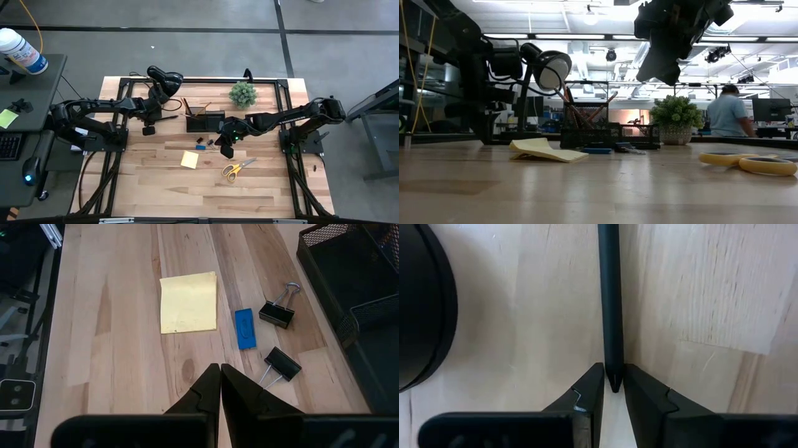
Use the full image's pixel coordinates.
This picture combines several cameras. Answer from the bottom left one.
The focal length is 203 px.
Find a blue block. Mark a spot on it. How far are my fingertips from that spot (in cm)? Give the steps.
Where the fingertips would meet: at (221, 370), depth ≈ 10.9 cm
Blue block: at (246, 328), depth ≈ 22.9 cm
Forward = object depth - fingertip depth = 22.9 - 10.9 = 12.0 cm
Right of the fingertips ≈ 3.8 cm
Down from the fingertips ≈ -2.8 cm
Distance = √(forward² + right² + down²) = √(12.0² + 3.8² + (-2.8)²) = 12.9 cm
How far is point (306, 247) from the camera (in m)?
0.203
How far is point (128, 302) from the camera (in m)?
0.311
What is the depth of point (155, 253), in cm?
32.5
